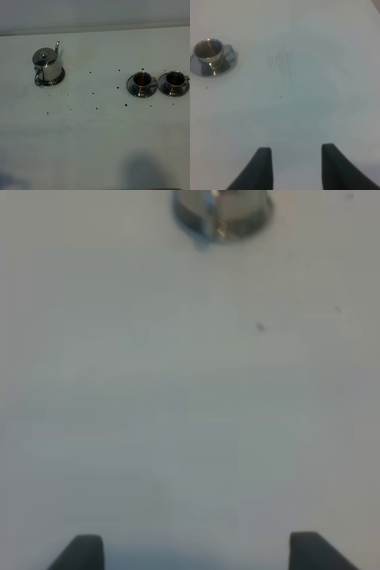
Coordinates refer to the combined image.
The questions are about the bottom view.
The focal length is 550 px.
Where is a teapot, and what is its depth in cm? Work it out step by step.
Pixel: (222, 210)
Opposite edges: (175, 216), (270, 216)
Size in the image = 270 - 175 = 95 px
True size: about 8.8 cm
Depth = focal length * true size / size in the image = 550 * 8.8 / 95 = 50.9 cm
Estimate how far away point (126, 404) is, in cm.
42.6
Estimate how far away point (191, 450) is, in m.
0.408
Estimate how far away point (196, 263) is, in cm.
49.5
